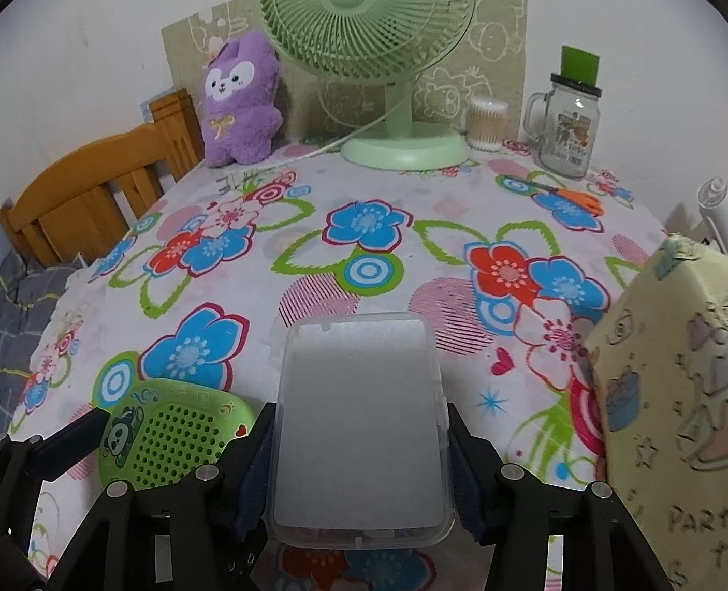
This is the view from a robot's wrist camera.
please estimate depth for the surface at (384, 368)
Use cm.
10.5
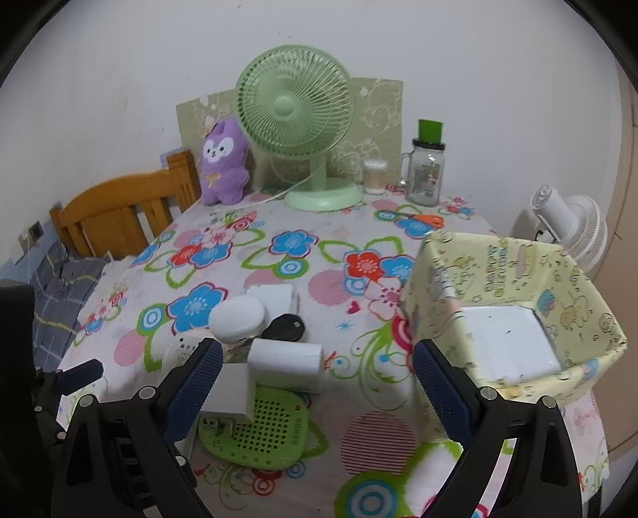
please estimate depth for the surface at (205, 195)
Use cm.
54.0
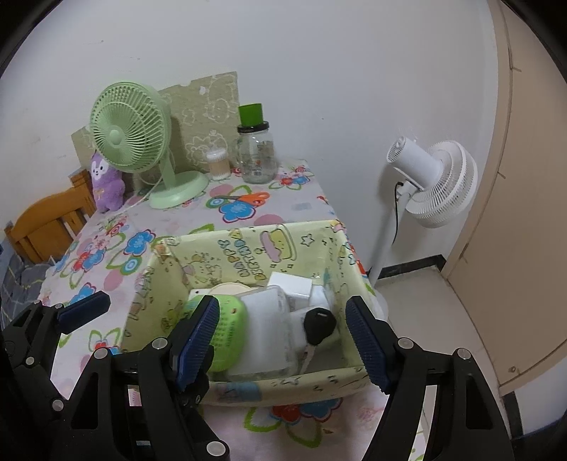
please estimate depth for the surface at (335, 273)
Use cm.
20.4
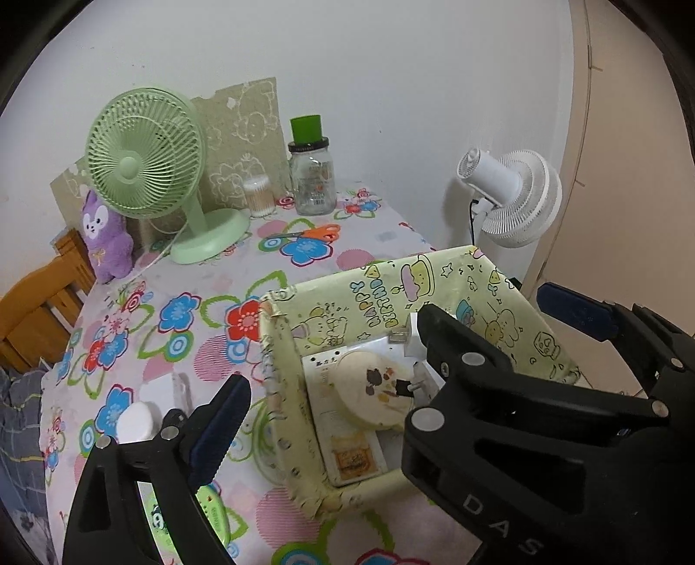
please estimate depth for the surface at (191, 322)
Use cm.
31.5
